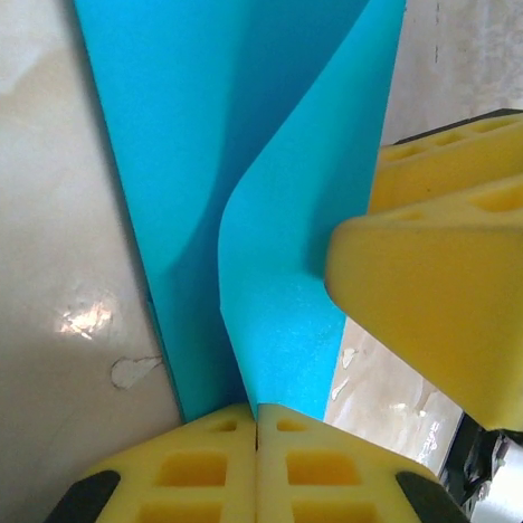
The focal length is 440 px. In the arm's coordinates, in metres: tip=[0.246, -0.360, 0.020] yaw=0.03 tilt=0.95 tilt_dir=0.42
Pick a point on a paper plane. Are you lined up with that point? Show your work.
Paper plane: at (272, 217)
Spot straight below the gripper: (233, 416)
Error right in the picture ≈ -0.004 m
Error up in the picture ≈ 0.044 m
Picture right, in the arm's axes = (cos(yaw), sin(yaw)) = (cos(0.03), sin(0.03)) = (1.000, 0.030)
Picture up, in the arm's axes = (-sin(yaw), cos(yaw)) = (-0.030, 1.000)
Move = error right · picture right + error up · picture up = -0.004 · (1.000, 0.030) + 0.044 · (-0.030, 1.000) = (-0.005, 0.044) m
Goal = tip + move = (0.246, -0.360) + (-0.005, 0.044) = (0.241, -0.316) m
Distance to move = √((-0.005)² + 0.044²) = 0.044 m
Lined up (within 0.02 m)? 0.044 ≥ 0.02, so no
